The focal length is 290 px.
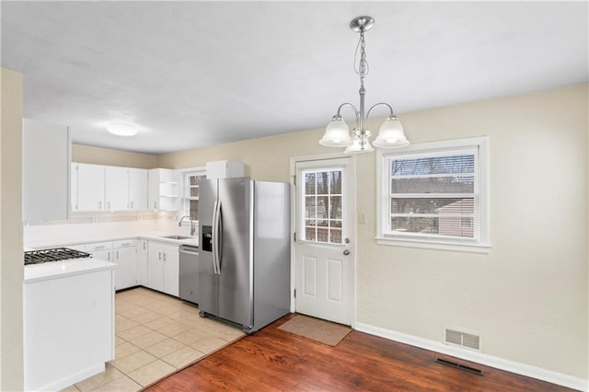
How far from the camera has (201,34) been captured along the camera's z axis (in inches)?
64.6

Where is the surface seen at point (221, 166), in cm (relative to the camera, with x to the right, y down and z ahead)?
(-108, -44, 432)

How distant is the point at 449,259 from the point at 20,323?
3.51 metres

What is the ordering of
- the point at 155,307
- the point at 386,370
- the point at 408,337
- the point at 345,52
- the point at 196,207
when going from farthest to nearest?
the point at 196,207, the point at 155,307, the point at 408,337, the point at 386,370, the point at 345,52

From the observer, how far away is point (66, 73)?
2.13 meters

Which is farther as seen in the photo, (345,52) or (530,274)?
(530,274)

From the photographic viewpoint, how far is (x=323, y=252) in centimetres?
373

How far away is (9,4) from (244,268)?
2764 mm

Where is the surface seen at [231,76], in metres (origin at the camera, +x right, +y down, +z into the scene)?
(-0.48, -0.90, 2.21)

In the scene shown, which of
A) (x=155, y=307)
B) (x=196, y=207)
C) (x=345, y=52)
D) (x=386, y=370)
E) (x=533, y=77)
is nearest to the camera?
(x=345, y=52)

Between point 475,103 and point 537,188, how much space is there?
0.91 meters

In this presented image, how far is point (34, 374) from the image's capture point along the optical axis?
216 cm

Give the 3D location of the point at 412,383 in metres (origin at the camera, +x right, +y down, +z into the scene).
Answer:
(0.98, 1.55, 2.42)

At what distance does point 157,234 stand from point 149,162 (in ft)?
5.00

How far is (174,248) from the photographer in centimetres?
454

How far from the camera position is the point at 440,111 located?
2.91 m

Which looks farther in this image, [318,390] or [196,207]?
[196,207]

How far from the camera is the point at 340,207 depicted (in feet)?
11.9

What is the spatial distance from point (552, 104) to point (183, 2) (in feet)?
9.42

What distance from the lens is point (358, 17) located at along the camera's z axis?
1.48 metres

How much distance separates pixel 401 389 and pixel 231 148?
3.80m

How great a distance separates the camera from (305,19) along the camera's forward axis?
1.50 meters
